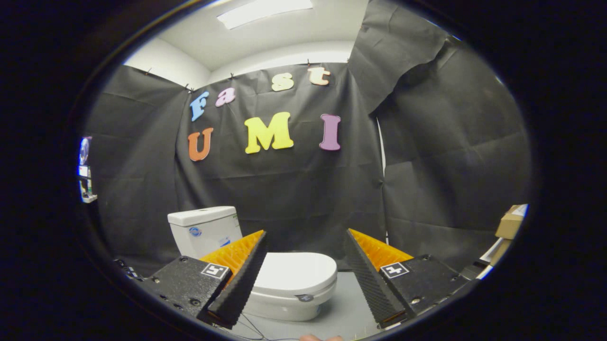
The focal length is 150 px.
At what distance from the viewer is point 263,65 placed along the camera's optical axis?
125.6 cm

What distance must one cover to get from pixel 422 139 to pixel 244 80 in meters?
1.626

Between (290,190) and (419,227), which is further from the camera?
(290,190)

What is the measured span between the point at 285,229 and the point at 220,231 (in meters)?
0.666

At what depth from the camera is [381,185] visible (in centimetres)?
98.8

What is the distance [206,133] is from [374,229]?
1752 mm

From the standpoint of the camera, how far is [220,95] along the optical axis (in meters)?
1.178

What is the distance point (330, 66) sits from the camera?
3.674ft

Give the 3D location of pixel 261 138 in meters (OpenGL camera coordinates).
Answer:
(-0.364, 0.309, -1.139)

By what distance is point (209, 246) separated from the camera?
454 mm

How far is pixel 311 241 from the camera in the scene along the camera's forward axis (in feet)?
3.732

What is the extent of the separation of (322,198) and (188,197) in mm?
1278

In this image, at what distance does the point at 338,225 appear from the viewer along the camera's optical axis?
112.3cm

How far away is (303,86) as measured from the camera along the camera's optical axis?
112.9cm

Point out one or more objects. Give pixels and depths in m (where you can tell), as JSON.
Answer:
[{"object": "white cistern", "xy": [203, 230], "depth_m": 0.457}, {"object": "toilet lid", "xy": [296, 273]}, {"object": "cardboard box", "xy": [511, 221]}, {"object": "black cloth wall", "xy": [294, 189], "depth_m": 1.144}]

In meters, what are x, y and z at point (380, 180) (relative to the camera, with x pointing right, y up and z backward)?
(0.502, -0.059, -0.972)

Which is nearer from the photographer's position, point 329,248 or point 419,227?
point 419,227

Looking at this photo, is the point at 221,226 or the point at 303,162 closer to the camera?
the point at 221,226
